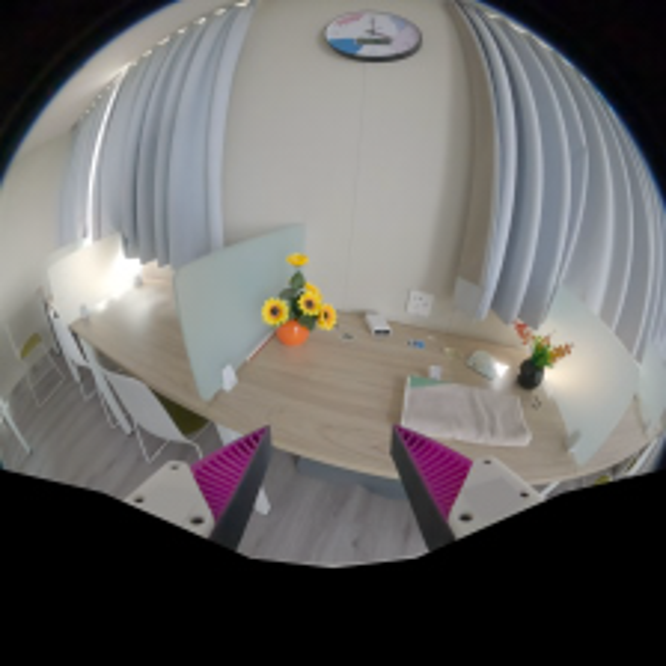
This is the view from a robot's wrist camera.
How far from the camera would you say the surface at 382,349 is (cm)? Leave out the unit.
81

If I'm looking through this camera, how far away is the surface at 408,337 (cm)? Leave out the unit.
88

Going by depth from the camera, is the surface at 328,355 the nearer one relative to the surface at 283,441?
No

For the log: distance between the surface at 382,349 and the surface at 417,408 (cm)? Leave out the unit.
26

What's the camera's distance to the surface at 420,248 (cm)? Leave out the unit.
81

